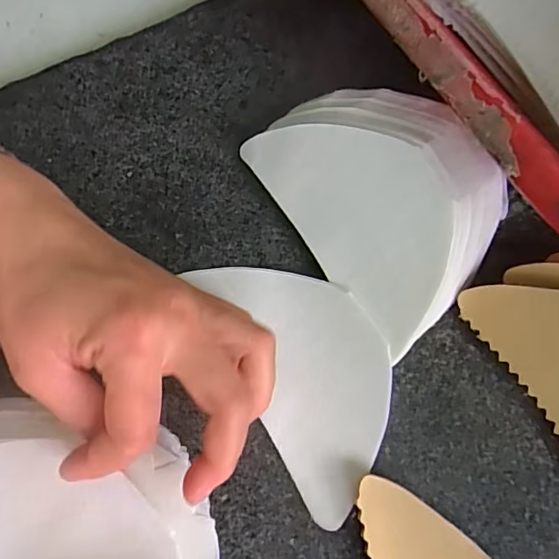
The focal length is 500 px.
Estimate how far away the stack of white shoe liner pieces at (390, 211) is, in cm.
27.8
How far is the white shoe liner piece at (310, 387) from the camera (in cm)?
26.2
